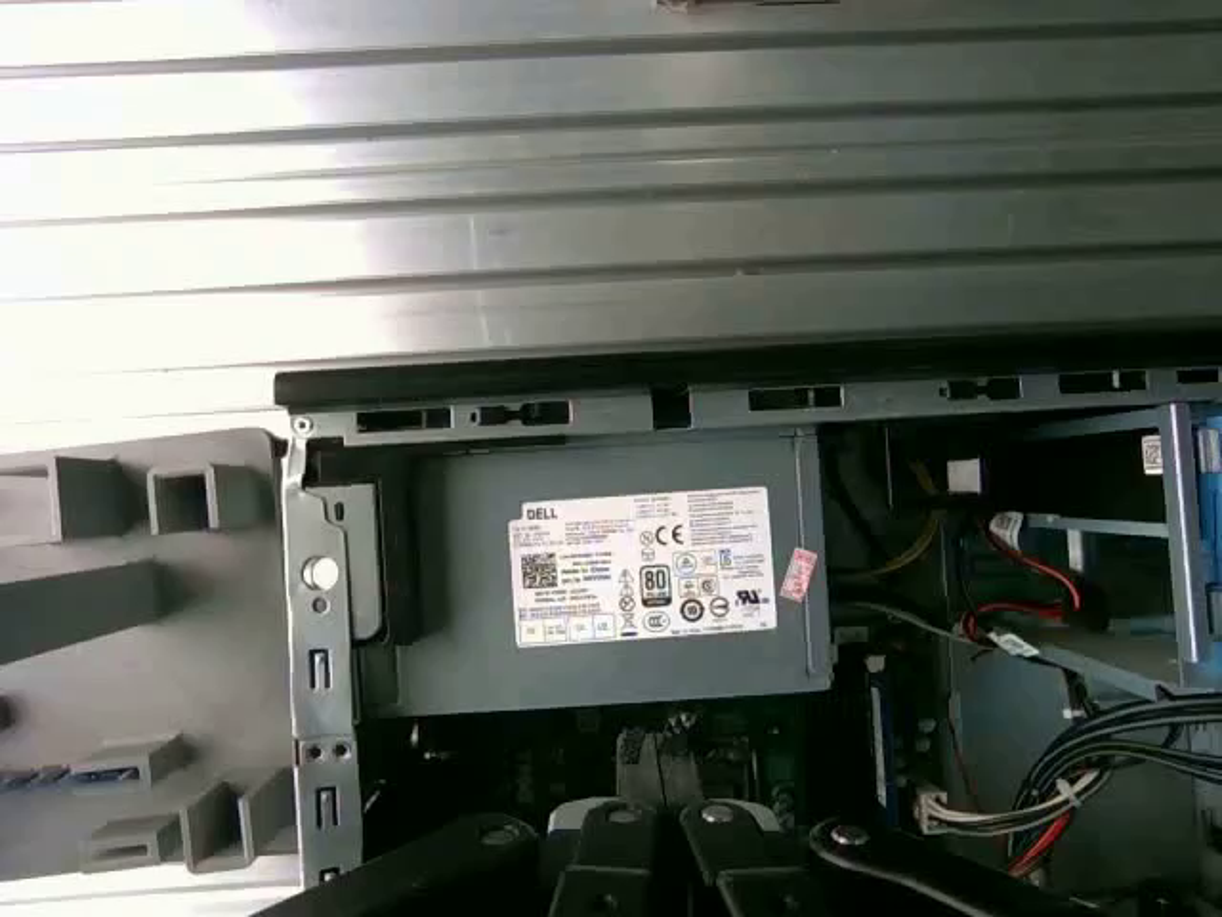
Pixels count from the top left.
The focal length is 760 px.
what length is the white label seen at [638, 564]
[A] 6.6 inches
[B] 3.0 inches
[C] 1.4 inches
B
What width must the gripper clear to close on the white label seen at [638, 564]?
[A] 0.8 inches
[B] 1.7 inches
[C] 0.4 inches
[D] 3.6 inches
B
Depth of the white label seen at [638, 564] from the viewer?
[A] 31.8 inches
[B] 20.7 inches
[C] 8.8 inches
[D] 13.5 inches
C
